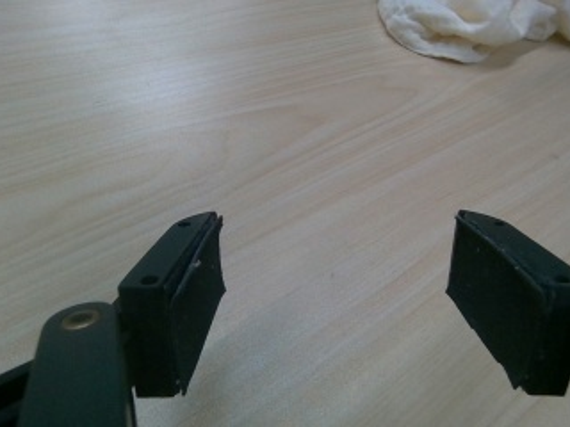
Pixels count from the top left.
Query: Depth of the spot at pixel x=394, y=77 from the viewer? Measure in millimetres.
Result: 261 mm.
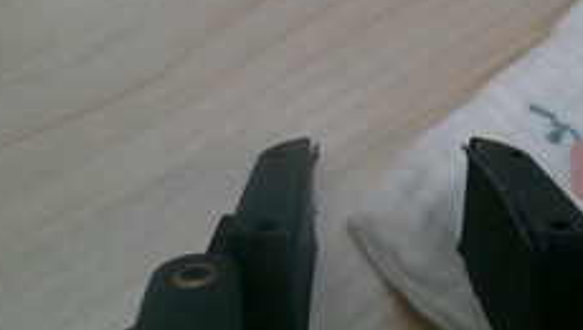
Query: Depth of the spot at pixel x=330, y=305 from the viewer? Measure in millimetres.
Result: 109 mm.
